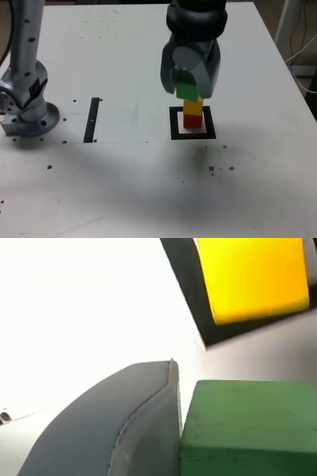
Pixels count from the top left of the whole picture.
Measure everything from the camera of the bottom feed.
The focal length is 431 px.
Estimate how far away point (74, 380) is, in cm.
30.3
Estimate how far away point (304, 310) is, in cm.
25.6
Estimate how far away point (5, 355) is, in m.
0.301
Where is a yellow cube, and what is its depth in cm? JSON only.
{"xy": [253, 259], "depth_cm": 17.0}
